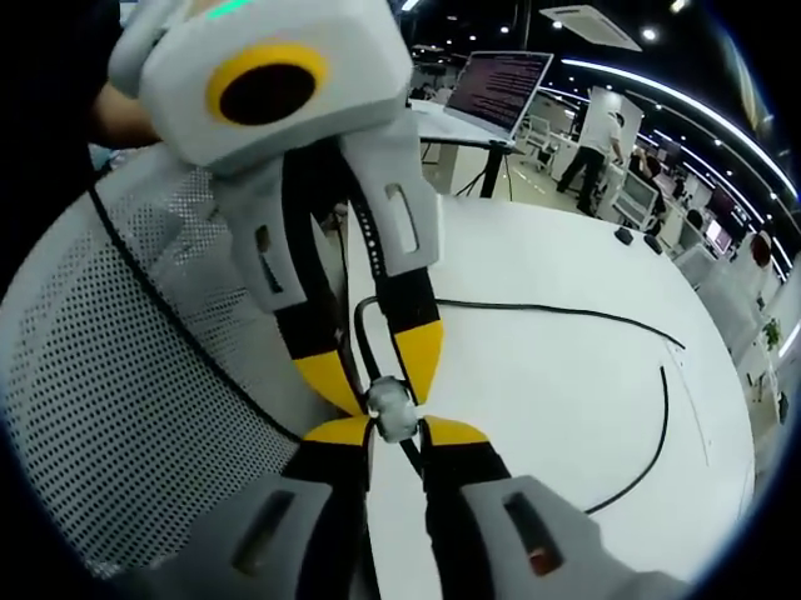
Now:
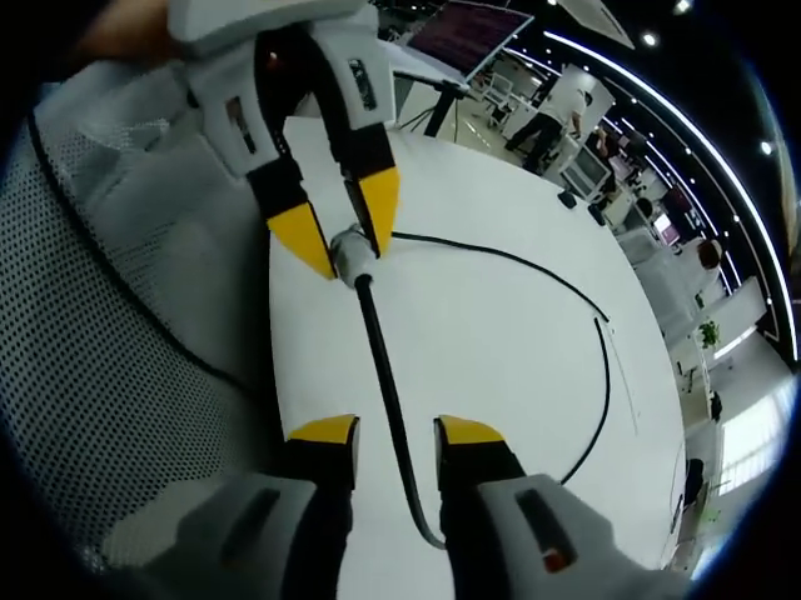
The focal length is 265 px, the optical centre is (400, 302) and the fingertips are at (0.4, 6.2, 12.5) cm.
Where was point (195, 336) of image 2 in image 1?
[277, 401]
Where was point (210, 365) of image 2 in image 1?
[289, 430]
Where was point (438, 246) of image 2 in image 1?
[500, 311]
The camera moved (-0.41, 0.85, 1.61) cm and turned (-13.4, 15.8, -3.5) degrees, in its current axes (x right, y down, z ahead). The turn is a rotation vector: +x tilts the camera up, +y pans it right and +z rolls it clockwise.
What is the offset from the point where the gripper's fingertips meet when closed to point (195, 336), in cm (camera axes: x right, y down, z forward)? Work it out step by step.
Match in image 1: (277, 401)
Lens distortion: too large to triangulate
Depth ≈ 13.3 cm
Right of the camera ≈ -13.3 cm
Down from the camera ≈ 2.2 cm
From the fingertips = (right, down, depth) - fingertips = (-13.3, 2.2, 13.3) - (0.4, 6.2, 12.5) = (-13.7, -4.0, 0.8) cm
Between the fingers? no
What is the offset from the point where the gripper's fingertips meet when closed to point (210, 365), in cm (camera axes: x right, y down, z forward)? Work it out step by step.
Match in image 1: (289, 430)
Lens distortion: too large to triangulate
Depth ≈ 14.1 cm
Right of the camera ≈ -12.7 cm
Down from the camera ≈ 4.2 cm
From the fingertips = (right, down, depth) - fingertips = (-12.7, 4.2, 14.1) - (0.4, 6.2, 12.5) = (-13.1, -2.0, 1.6) cm
Between the fingers? no
